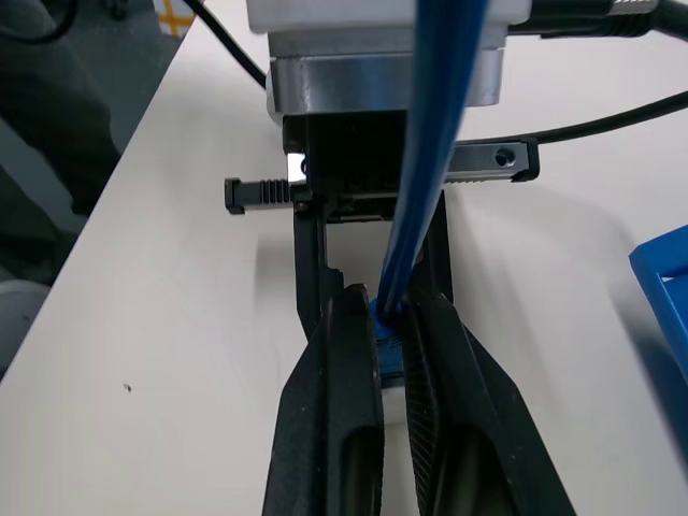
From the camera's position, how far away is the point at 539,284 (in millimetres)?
189

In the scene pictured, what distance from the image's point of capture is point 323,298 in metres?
0.13

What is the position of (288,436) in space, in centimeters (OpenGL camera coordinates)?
(-0.7, -2.6, -6.1)

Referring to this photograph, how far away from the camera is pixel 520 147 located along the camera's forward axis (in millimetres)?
128

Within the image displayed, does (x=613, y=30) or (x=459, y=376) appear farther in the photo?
(x=613, y=30)

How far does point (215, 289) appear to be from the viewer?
0.18 metres

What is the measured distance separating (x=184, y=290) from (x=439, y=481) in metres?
0.14

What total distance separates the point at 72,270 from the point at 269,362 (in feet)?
0.33

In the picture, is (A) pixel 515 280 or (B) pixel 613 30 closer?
(B) pixel 613 30

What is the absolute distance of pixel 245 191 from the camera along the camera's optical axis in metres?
0.16

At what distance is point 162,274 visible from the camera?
0.18 m

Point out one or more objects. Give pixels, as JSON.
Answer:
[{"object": "cable", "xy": [429, 160]}]

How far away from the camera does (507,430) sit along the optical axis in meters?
0.06

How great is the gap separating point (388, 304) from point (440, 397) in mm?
26

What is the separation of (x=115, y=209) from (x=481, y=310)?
17.7 centimetres

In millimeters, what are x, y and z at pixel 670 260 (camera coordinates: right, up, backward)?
(113, -1, -143)

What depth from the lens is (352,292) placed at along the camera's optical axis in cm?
8.5

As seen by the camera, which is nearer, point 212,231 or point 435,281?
point 435,281
